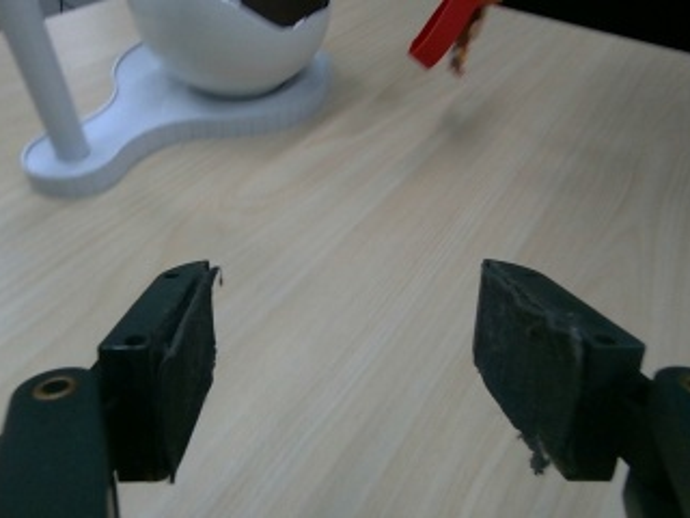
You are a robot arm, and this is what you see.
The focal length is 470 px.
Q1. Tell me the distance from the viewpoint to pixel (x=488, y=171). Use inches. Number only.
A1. 12.4

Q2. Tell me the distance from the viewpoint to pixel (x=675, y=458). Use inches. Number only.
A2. 2.3

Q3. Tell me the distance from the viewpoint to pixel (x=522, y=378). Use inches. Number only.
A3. 3.5

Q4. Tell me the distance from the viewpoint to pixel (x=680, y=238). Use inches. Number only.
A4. 11.2

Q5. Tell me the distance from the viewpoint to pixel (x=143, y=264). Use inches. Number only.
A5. 9.2

